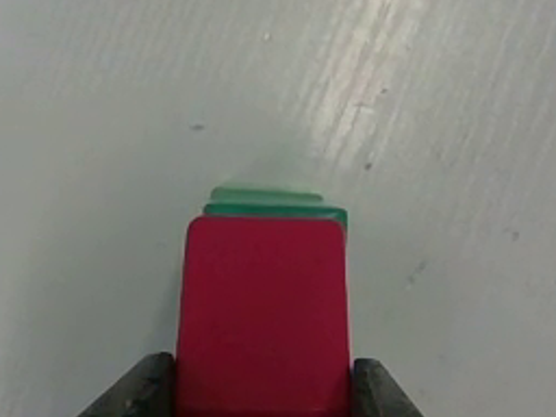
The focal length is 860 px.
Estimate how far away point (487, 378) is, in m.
0.258
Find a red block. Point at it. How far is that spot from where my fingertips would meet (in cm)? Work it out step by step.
Where the fingertips would meet: pixel (261, 377), depth ≈ 14.9 cm
Red block: pixel (263, 300), depth ≈ 14.8 cm
Forward = object depth - fingertip depth = 14.8 - 14.9 = -0.1 cm
Right of the fingertips ≈ 0.0 cm
Down from the fingertips ≈ -1.3 cm
Distance = √(forward² + right² + down²) = √((-0.1)² + 0.0² + (-1.3)²) = 1.3 cm
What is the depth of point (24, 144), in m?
0.245
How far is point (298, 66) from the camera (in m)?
0.244
